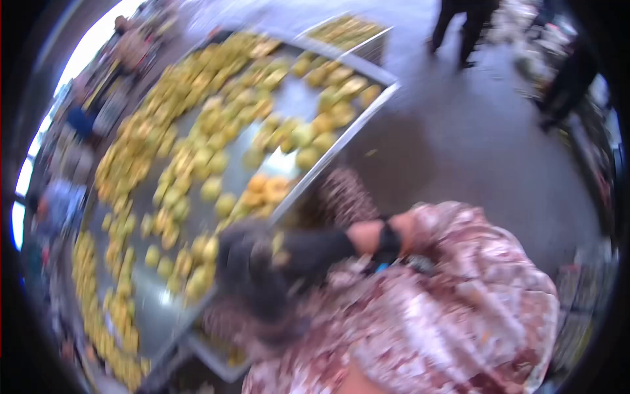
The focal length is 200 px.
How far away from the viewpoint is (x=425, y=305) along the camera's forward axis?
150mm

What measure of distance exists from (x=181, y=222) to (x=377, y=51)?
1.27 metres

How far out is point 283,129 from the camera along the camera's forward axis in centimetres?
53.0

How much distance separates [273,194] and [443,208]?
1.230ft

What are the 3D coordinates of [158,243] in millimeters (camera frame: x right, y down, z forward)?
(-525, 160, 485)

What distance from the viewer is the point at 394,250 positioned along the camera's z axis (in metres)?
0.27

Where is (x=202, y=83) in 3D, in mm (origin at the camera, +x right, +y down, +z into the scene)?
(-480, -454, 629)

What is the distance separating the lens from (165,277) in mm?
469

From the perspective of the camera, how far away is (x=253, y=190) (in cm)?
49.2

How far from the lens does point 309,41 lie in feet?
2.71

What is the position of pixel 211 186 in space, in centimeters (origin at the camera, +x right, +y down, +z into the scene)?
(-31.9, -2.2, 53.5)

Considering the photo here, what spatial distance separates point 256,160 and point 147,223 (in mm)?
456

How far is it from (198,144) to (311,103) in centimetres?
39.9

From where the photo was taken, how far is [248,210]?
47.9 centimetres

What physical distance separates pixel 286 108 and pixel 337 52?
0.49 m

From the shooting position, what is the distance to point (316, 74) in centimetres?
59.0

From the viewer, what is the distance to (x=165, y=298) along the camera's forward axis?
46.3 cm

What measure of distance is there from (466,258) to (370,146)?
963 millimetres
